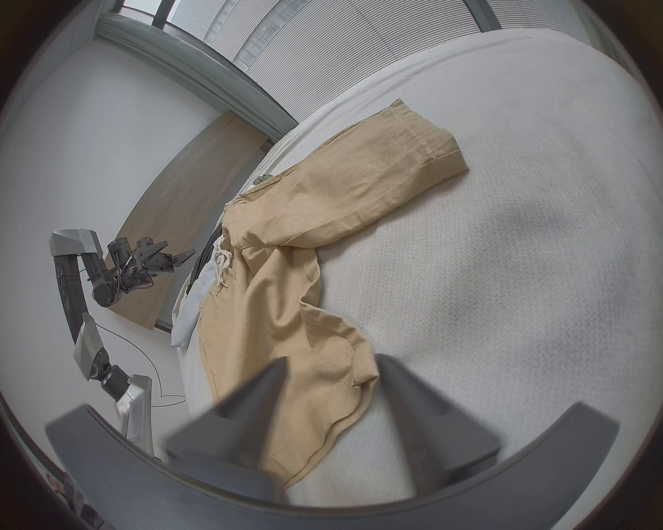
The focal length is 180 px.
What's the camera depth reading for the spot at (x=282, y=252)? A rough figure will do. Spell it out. Eighteen centimetres
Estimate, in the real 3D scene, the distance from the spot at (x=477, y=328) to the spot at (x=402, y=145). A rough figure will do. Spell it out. Seventeen centimetres
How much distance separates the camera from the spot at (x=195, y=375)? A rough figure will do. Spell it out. Twenty-six centimetres
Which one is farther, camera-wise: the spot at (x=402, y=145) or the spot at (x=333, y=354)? The spot at (x=402, y=145)
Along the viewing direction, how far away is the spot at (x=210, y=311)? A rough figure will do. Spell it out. Thirty centimetres
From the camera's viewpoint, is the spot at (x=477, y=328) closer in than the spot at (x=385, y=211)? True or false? True
